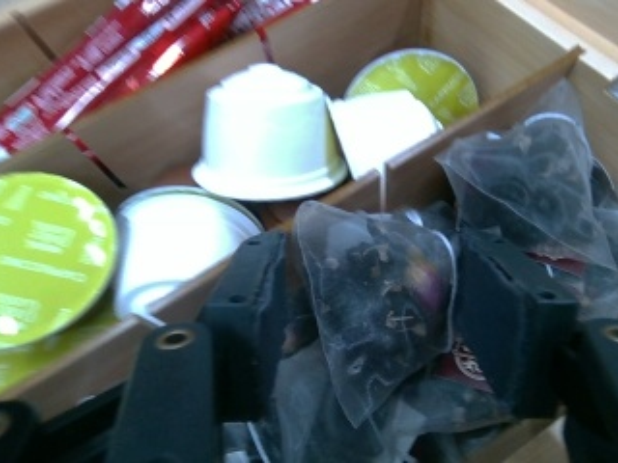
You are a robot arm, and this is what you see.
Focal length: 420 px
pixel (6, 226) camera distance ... 12 cm
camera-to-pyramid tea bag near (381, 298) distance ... 10 cm
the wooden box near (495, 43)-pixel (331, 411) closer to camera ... Pixel (331, 411)
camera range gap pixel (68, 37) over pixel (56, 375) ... 8 cm
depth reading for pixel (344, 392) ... 10 cm
